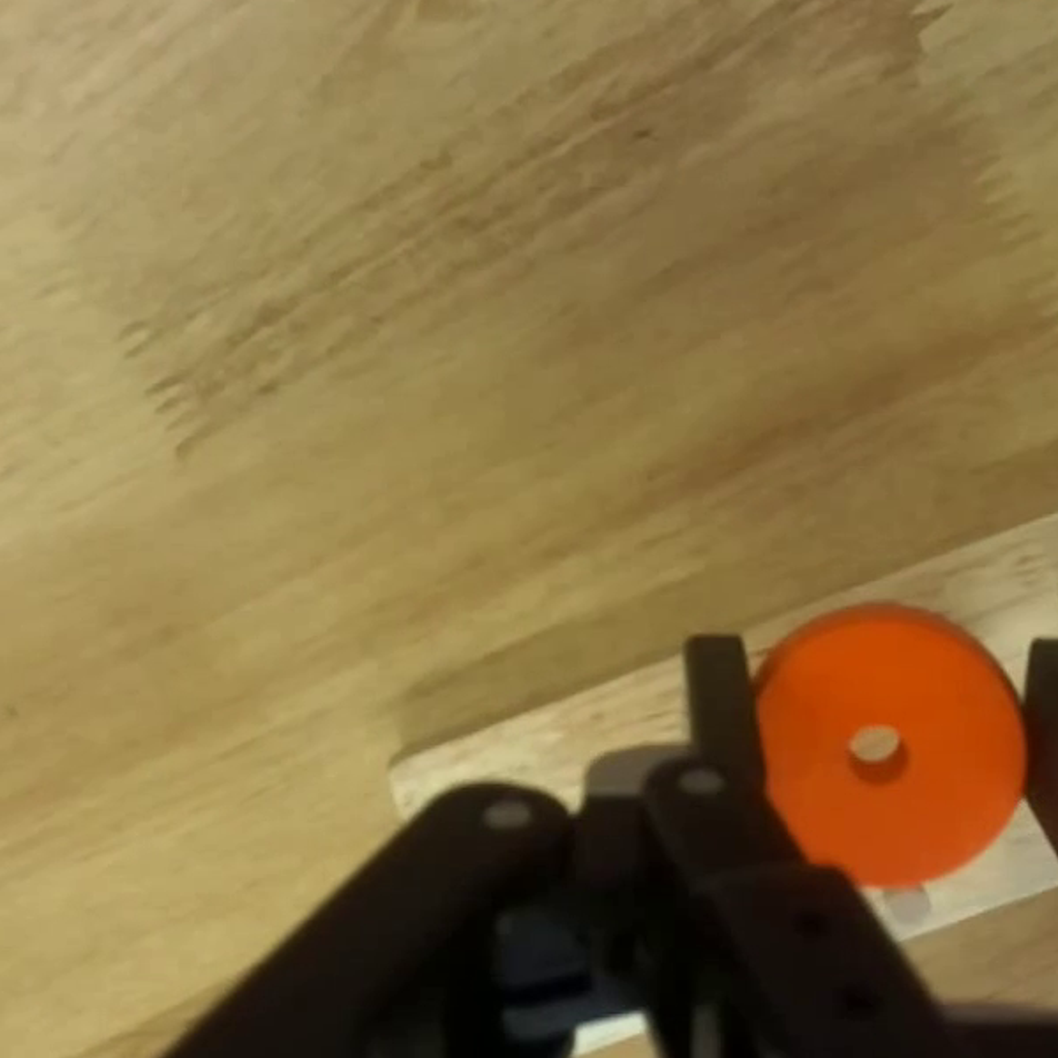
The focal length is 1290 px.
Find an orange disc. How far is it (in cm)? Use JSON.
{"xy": [894, 825], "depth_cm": 16.8}
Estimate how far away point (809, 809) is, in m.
0.17
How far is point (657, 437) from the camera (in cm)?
20.4
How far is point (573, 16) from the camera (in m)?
0.20
